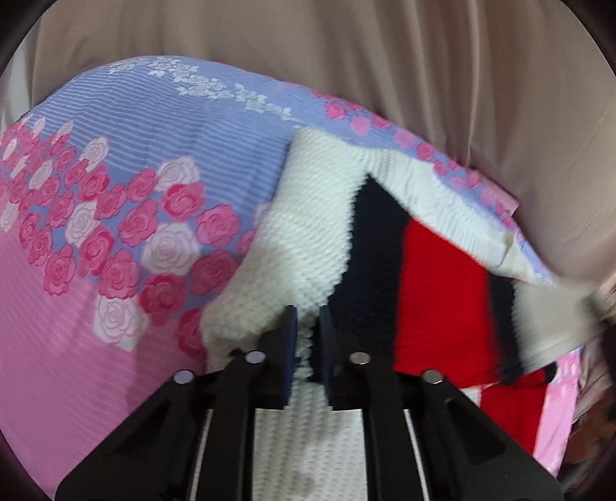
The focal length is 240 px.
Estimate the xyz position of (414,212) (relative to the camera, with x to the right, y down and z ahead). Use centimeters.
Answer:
(10.0, -3.7, 20.1)

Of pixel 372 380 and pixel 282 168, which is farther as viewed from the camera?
pixel 282 168

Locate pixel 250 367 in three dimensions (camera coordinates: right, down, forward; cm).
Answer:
(-1.9, 3.9, 7.1)

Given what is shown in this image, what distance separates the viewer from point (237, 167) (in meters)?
0.17

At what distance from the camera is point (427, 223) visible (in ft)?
0.67

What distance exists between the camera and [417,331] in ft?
0.44

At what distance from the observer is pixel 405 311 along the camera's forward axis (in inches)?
5.47

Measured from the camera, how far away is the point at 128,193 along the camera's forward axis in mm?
130

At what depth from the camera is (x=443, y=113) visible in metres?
0.28

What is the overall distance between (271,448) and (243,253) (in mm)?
117

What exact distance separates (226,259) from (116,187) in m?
0.11

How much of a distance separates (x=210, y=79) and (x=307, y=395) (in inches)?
12.82

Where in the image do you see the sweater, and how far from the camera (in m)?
(308, 247), 0.132 m

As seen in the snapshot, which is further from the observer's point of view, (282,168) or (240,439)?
(282,168)

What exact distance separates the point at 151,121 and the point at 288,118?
0.14m

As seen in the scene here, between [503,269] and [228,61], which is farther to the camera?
[228,61]

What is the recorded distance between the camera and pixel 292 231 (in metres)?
0.13

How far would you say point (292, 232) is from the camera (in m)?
0.13
